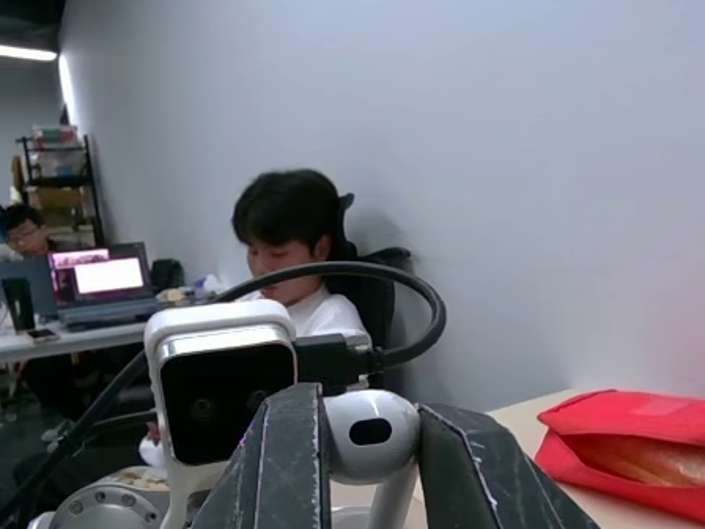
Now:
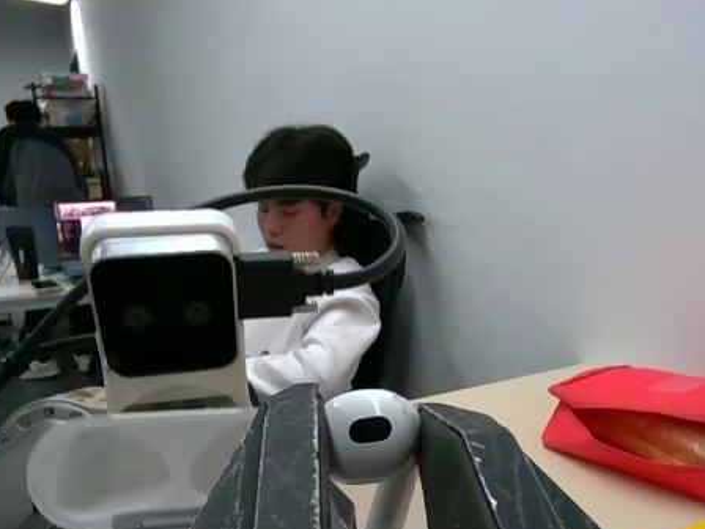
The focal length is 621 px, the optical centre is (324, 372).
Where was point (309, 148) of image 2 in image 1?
[294, 192]
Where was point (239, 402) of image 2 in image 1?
hidden
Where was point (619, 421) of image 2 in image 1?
[606, 445]
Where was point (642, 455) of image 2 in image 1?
[630, 478]
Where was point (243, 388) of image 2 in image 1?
hidden
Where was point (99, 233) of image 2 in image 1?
moved
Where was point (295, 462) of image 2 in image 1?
on the gripper
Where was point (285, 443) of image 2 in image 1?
on the gripper
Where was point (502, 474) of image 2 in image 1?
on the gripper
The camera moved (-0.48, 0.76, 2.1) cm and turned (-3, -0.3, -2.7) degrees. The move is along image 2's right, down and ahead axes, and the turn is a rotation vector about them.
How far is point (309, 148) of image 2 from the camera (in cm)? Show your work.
In image 1: (294, 192)
Lens distortion: small
With the camera's turn undone = (294, 192) rotated by (3, 0.3, 2.7) degrees = (306, 155)
Shift in y = 155 - 148 = 7 px, too small to triangulate
Estimated depth: about 120.9 cm
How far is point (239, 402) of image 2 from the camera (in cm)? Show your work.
In image 1: hidden, so can't triangulate
Estimated depth: about 18.8 cm
